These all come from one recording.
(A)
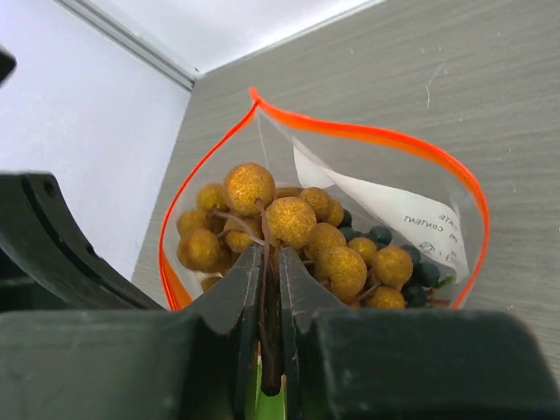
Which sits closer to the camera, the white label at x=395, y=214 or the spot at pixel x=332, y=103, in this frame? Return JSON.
{"value": "white label at x=395, y=214"}
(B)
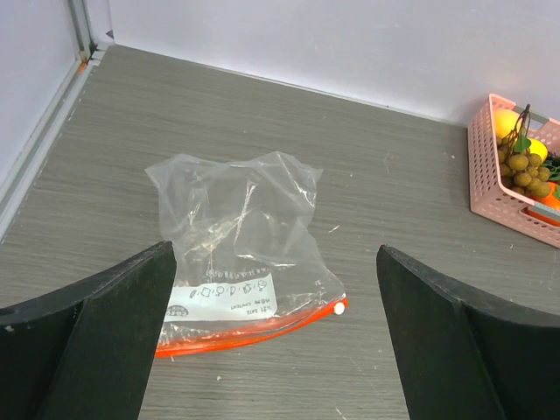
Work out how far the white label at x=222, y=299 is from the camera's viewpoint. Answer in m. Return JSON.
{"value_m": 0.421}
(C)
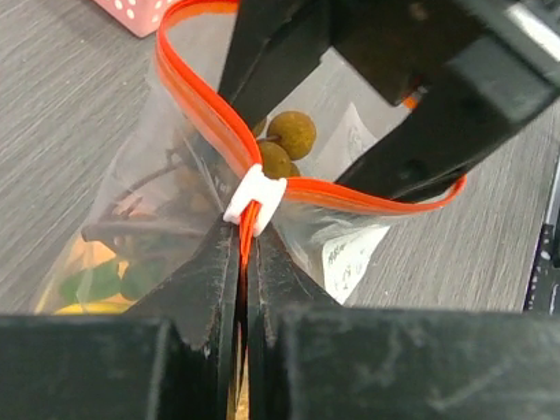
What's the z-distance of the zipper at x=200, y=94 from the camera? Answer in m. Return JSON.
{"value_m": 0.152}
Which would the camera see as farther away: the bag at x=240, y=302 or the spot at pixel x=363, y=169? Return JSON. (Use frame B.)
{"value": "spot at pixel x=363, y=169"}
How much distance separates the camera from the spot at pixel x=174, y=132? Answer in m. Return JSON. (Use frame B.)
{"value_m": 0.563}
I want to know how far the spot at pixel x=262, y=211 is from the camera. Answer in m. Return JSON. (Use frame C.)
{"value_m": 0.123}
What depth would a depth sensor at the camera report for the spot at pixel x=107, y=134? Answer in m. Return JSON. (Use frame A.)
{"value_m": 0.713}
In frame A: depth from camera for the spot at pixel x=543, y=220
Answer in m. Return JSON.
{"value_m": 0.283}
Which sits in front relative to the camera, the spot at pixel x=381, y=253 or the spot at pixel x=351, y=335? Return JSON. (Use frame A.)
{"value": "spot at pixel x=351, y=335"}
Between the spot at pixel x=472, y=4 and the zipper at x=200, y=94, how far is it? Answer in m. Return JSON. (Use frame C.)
{"value_m": 0.075}
